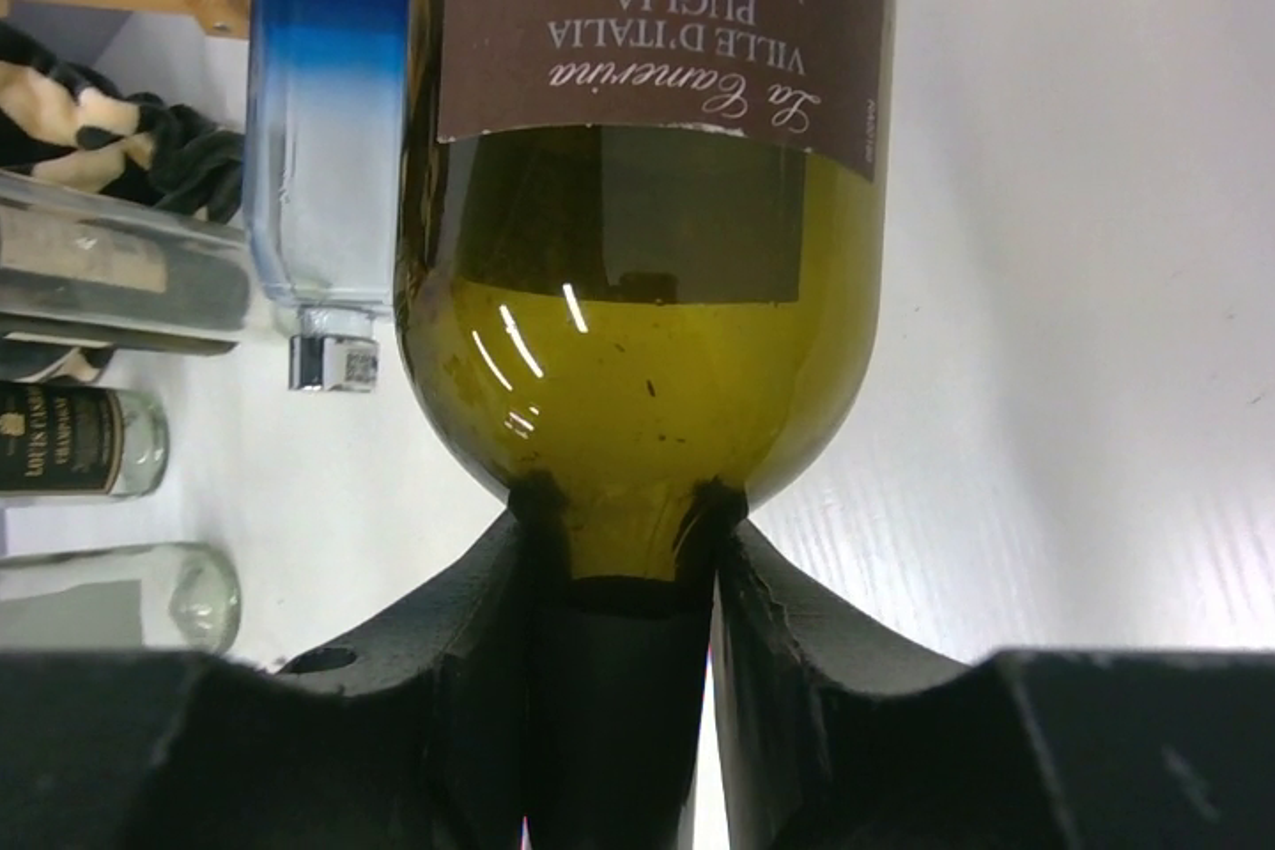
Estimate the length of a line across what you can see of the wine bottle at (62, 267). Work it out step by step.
Real span ≈ 8.3 cm
Endpoints: (53, 342), (73, 191)
Span in pixels = sqrt((73 - 53)^2 + (342 - 191)^2) = 152 px
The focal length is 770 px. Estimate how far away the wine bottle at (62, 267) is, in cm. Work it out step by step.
Distance = focal length * real span / span in pixels = 770 * 8.3 / 152 = 42.0 cm
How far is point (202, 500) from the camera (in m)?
0.513
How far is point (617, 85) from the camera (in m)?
0.095
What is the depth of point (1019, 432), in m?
0.227
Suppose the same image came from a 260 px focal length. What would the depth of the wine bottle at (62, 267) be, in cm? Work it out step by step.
Distance = focal length * real span / span in pixels = 260 * 8.3 / 152 = 14.2 cm
